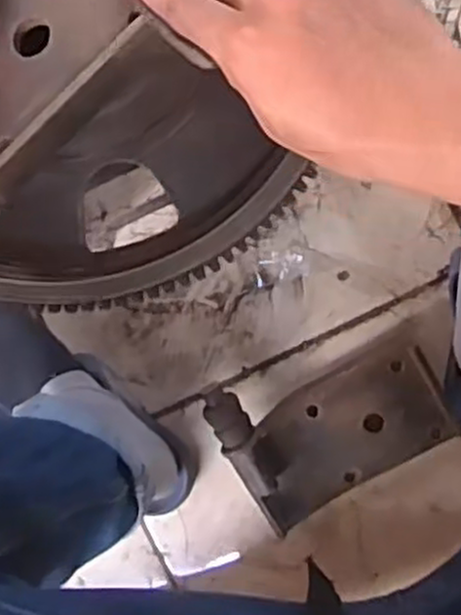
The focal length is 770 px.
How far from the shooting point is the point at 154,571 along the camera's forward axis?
0.76m

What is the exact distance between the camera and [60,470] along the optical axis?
0.53 metres

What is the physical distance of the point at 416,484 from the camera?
731 millimetres

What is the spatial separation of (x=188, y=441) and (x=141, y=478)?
138 mm

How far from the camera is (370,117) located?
274 millimetres

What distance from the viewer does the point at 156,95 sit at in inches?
16.29

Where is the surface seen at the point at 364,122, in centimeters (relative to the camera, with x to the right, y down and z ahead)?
(4.9, -6.8, 27.6)

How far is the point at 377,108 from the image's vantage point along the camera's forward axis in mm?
271

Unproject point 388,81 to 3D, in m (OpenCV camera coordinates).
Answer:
(0.057, -0.081, 0.269)

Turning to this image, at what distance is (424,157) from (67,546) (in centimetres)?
38.6

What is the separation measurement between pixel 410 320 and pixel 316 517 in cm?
21.2

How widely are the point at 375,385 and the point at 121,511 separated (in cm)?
26.0

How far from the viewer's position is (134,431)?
669mm

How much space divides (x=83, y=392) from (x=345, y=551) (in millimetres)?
299

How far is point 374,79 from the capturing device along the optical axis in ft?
0.89

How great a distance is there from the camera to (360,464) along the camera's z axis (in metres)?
0.73

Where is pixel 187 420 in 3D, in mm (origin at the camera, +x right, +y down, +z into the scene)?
(-41, 110, 757)
